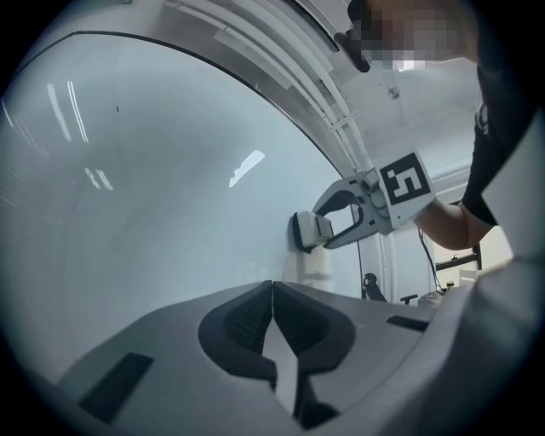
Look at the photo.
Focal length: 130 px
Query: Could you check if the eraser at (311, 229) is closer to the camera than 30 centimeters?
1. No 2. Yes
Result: 2
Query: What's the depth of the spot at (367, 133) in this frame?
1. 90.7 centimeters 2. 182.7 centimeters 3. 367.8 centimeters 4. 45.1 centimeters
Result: 2
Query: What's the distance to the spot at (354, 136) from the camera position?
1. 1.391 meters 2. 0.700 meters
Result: 1
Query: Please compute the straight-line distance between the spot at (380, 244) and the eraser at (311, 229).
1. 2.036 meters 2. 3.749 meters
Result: 1
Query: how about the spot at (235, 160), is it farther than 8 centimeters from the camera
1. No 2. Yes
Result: 2
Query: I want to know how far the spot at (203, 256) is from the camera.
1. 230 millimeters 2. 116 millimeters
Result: 2
